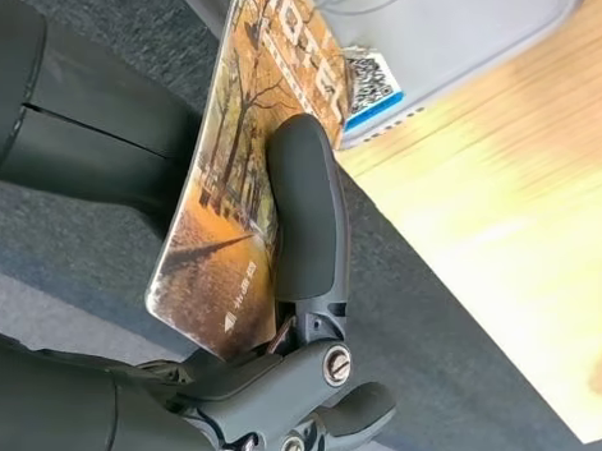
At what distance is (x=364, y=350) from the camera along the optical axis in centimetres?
202.3

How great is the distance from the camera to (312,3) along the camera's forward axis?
136 millimetres

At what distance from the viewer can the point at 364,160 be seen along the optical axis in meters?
0.222

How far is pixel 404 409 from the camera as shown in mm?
2474

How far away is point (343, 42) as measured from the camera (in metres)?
0.148

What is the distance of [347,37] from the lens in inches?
5.77

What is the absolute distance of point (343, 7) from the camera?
5.52 inches

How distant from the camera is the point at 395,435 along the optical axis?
2.691 m
